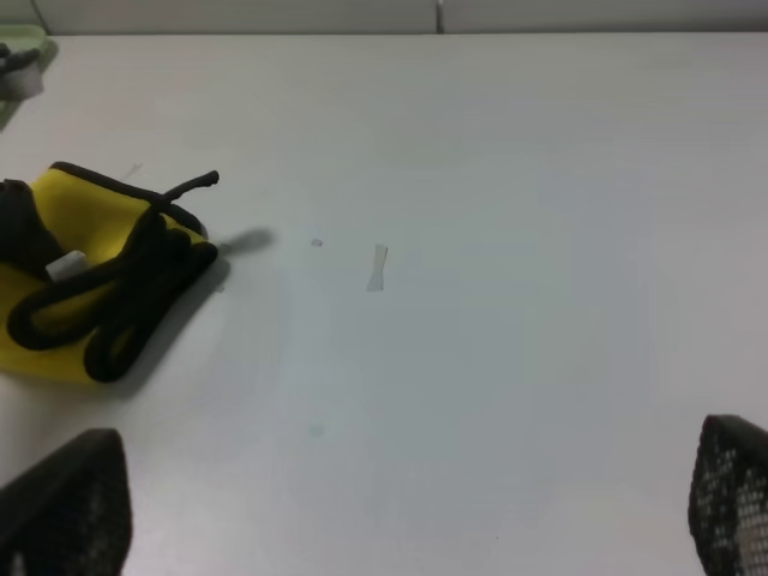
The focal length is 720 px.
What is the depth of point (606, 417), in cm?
36.4
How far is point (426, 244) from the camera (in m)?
0.452
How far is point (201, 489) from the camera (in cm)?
36.3
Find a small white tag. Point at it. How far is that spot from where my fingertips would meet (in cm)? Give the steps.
Where the fingertips would meet: pixel (409, 477), depth ≈ 12.0 cm
Small white tag: pixel (73, 263), depth ≈ 37.4 cm
Forward = object depth − fingertip depth = 37.4 − 12.0 = 25.4 cm
Right of the fingertips ≈ -16.3 cm
Down from the fingertips ≈ -4.6 cm
Straight-line distance = √(forward² + right² + down²) = √(25.4² + (-16.3)² + (-4.6)²) = 30.5 cm
